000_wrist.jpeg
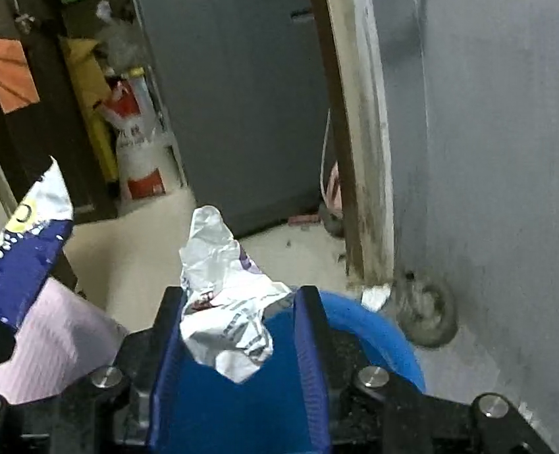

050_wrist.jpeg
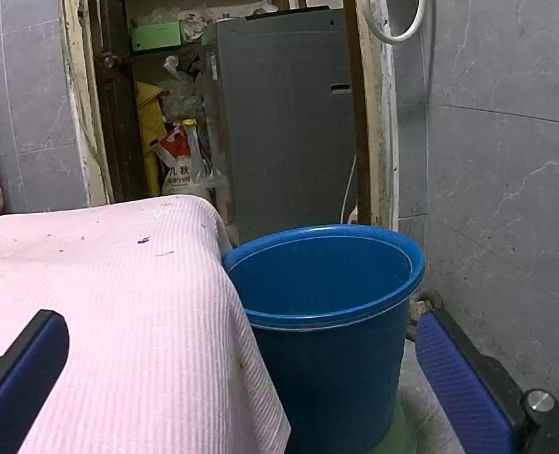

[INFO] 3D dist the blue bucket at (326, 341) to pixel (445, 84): 72.6 cm
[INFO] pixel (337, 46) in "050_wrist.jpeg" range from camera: 126.0 cm
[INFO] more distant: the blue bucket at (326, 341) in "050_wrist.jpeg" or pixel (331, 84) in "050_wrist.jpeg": Pixel (331, 84) in "050_wrist.jpeg"
